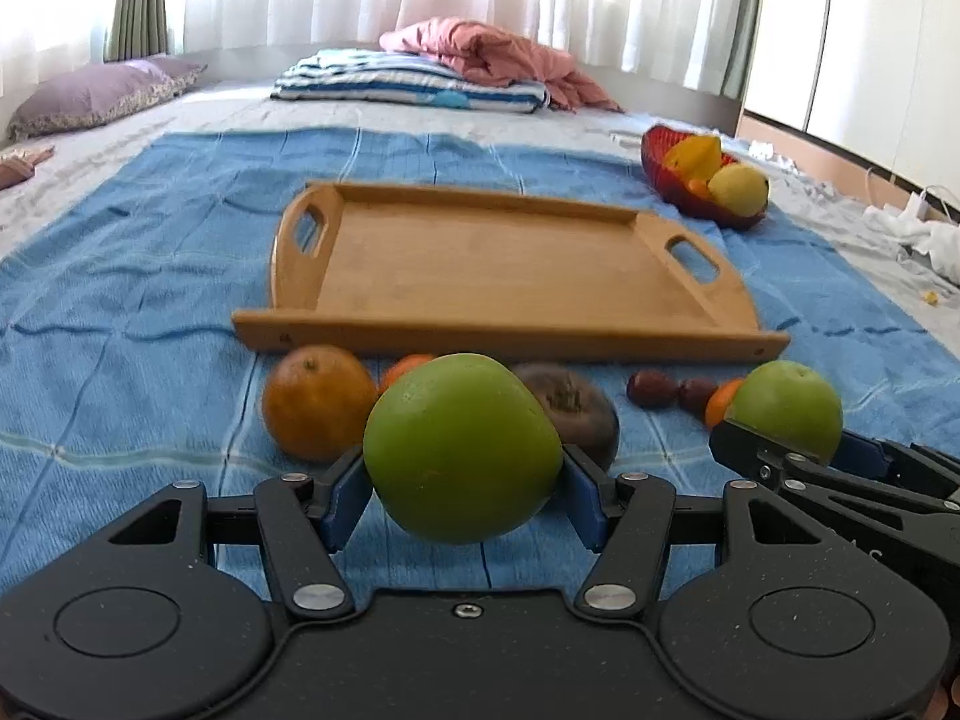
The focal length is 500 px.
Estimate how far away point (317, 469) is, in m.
0.205
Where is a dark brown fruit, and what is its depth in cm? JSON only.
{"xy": [569, 409], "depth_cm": 20.5}
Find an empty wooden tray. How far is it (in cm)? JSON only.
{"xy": [496, 267], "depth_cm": 38.6}
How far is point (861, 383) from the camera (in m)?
0.305
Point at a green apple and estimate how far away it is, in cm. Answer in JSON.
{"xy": [463, 445], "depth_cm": 12.3}
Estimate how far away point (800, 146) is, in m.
1.300
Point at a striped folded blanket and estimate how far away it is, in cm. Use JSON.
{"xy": [402, 82], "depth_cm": 111.1}
